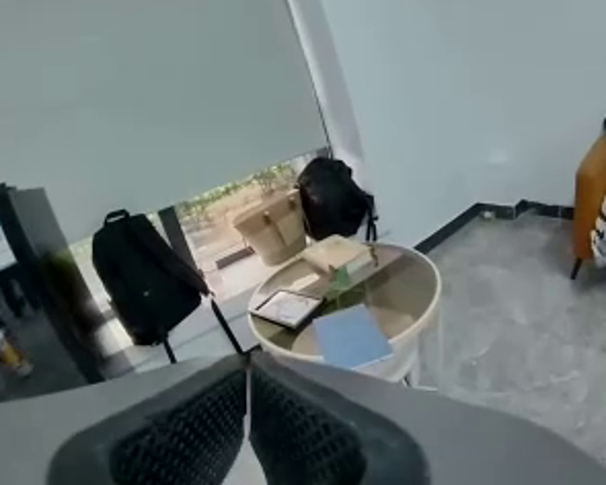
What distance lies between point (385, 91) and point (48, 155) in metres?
1.642

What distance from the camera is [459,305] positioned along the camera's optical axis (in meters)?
1.481

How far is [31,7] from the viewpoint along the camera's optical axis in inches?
29.47

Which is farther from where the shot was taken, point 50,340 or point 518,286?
point 518,286

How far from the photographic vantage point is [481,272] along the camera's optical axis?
1655 mm

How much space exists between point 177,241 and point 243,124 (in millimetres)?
642

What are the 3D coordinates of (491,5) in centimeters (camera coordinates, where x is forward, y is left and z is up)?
(147.4, -123.0, 138.4)

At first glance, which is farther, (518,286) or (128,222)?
(518,286)

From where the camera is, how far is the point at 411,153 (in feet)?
5.631

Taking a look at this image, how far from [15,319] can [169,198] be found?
827mm

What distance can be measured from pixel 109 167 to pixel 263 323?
0.889 metres

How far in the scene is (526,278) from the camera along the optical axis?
1.486 m

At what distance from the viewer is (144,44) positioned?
105.4 centimetres

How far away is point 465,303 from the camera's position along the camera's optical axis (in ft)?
4.849

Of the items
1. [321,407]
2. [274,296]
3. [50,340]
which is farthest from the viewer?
[274,296]

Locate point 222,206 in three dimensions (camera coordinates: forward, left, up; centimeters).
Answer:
(157.8, 41.7, 18.5)

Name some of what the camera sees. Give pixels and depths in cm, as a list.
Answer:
- table (356,296): 99.9 cm

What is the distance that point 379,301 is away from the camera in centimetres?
95.5
